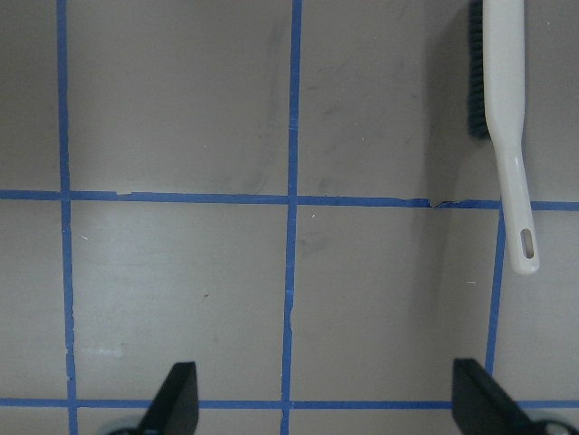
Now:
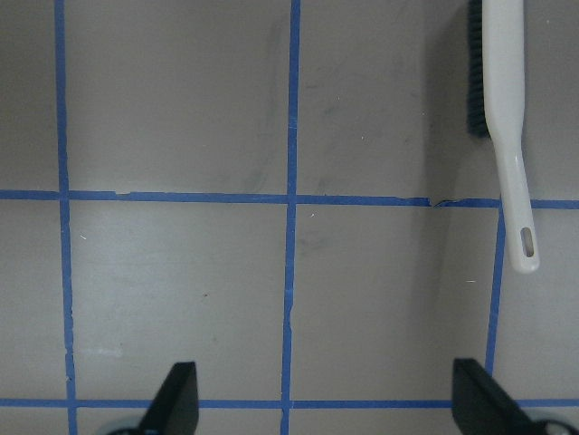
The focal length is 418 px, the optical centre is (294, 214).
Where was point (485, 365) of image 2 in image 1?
[485, 366]
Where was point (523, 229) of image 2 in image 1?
[523, 231]
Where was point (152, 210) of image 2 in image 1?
[153, 211]
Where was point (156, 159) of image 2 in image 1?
[158, 159]
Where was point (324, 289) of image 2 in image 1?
[324, 290]
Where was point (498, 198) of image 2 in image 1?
[499, 200]
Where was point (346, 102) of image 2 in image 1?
[346, 104]
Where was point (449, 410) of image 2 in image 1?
[449, 410]
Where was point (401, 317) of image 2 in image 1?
[401, 318]
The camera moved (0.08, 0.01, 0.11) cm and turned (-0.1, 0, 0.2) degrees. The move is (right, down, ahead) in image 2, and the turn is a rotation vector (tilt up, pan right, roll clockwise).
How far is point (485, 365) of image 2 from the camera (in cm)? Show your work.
In image 1: (485, 366)
Lens distortion: small
Without the rotation = (485, 366) rotated by (0.1, 0, -0.2) degrees = (485, 365)
Disparity in x = 485 - 485 = 0 px, too small to triangulate
Estimated depth ≈ 49.3 cm
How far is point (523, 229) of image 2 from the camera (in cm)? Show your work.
In image 1: (523, 231)
Lens distortion: small
Without the rotation = (523, 231) rotated by (0.1, 0, -0.2) degrees = (523, 229)
Disparity in x = 523 - 523 = 0 px, too small to triangulate
Estimated depth ≈ 39.2 cm
